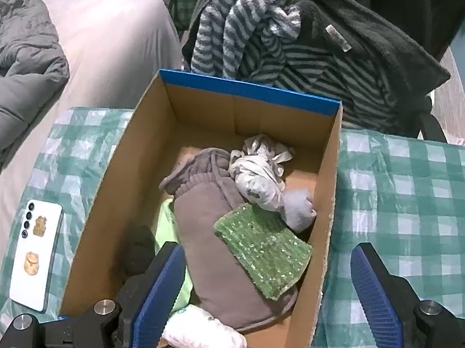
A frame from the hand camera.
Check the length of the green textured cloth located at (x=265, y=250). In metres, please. 0.104
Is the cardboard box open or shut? The cardboard box is open.
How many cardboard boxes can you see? There is one cardboard box.
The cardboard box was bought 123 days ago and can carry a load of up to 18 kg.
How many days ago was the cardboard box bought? The cardboard box was bought 123 days ago.
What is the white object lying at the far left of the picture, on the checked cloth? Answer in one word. Phone
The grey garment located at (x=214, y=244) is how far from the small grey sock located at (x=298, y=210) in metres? 0.098
